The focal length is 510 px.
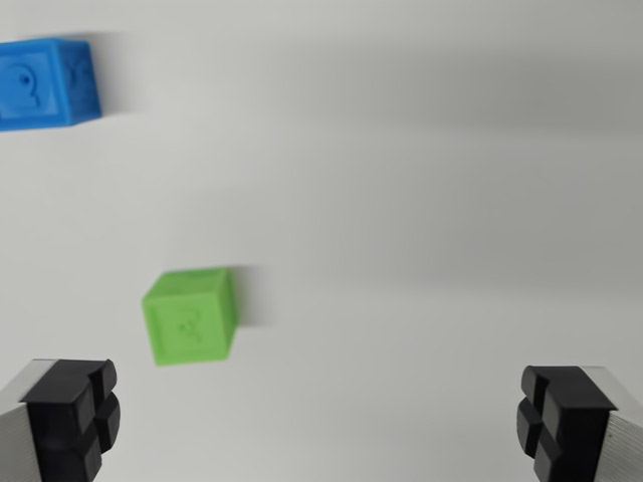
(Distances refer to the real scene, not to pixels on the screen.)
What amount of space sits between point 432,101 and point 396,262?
12.8 centimetres

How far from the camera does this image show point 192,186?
1.286ft

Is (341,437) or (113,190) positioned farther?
(341,437)

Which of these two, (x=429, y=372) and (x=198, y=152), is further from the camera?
(x=429, y=372)

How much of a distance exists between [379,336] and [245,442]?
16.0 cm

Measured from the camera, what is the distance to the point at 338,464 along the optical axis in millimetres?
477

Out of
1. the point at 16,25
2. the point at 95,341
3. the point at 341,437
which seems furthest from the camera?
the point at 341,437

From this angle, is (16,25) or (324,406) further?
(324,406)

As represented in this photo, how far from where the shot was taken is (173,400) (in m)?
0.452

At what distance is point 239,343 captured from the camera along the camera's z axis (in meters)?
0.436

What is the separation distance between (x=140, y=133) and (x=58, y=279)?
0.460 feet

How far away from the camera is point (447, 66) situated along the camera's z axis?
369mm

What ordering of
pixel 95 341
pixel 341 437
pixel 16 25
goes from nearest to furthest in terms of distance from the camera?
pixel 16 25
pixel 95 341
pixel 341 437

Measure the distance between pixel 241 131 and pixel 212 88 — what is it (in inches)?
1.40

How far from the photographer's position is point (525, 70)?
0.371 metres

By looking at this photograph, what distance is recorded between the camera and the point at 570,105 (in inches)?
14.93

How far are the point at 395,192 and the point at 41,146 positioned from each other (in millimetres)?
267

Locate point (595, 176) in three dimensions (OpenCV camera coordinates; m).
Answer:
(0.206, -0.051, 0.396)

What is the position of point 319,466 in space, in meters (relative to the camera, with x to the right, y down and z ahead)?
(-0.009, 0.209, 0.478)

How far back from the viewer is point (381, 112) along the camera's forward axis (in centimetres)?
37.8

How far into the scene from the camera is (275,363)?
1.451 ft

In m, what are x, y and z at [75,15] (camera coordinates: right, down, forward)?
(-0.175, -0.157, 0.353)

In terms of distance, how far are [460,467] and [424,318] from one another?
0.160m
